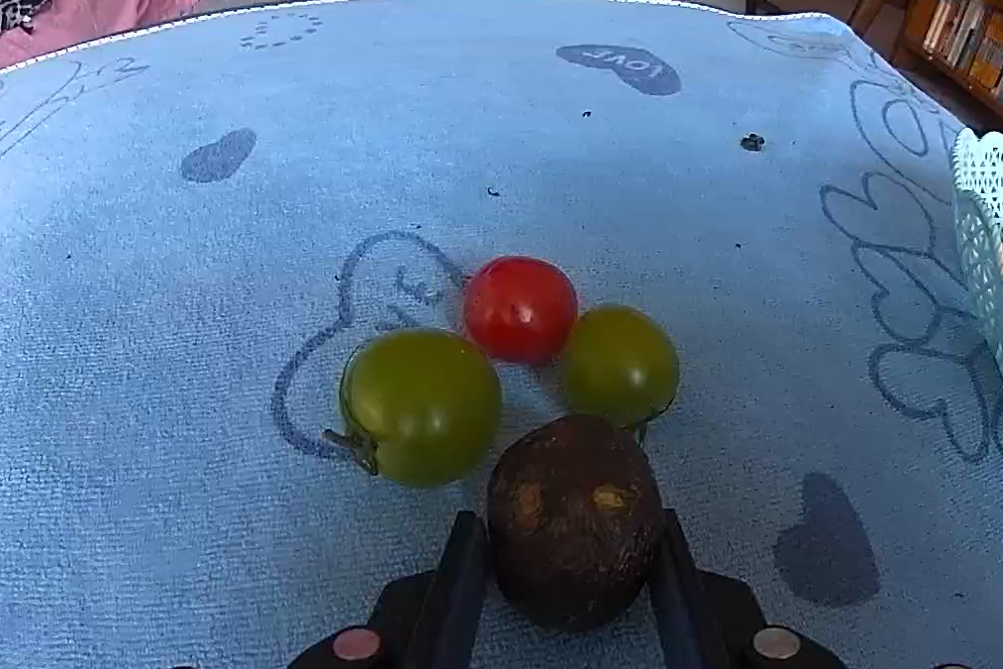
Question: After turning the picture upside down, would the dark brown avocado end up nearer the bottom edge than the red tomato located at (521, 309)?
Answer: no

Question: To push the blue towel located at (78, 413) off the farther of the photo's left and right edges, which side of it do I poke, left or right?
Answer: left

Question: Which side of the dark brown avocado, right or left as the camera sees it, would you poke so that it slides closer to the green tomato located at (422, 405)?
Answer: right

